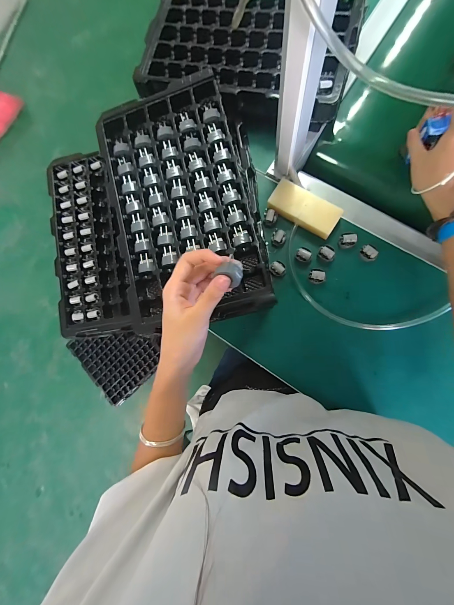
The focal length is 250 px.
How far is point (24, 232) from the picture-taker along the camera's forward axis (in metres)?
1.49

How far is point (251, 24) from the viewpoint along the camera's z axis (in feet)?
1.43

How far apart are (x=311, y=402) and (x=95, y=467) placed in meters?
1.52

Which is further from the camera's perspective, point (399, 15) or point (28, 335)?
point (28, 335)

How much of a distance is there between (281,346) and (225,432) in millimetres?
196

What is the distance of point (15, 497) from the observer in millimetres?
1387

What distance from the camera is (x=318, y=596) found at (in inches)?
6.21

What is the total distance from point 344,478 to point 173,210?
377mm

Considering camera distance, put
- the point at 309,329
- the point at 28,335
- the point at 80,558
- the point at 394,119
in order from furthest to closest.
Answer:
the point at 28,335 > the point at 394,119 > the point at 309,329 > the point at 80,558

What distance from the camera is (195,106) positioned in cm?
37.9

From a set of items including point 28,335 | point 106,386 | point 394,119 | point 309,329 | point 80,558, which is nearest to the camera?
point 80,558

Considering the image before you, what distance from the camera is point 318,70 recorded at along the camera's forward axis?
307mm

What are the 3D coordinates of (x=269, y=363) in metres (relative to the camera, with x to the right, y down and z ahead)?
(0.076, 0.108, 0.447)

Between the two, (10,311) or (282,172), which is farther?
(10,311)

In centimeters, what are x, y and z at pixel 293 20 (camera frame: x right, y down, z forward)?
(6.1, -25.9, 23.3)

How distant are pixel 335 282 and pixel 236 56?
0.43 meters

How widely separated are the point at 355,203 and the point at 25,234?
176.4 centimetres

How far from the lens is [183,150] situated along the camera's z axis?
38.0 cm

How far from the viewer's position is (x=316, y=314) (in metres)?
0.43

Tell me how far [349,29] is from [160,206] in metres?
0.41

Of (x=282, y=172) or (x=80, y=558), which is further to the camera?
(x=282, y=172)

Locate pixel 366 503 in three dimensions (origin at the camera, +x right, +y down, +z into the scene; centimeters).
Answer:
(11.1, 16.0, 20.1)

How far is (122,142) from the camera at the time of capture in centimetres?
40.0
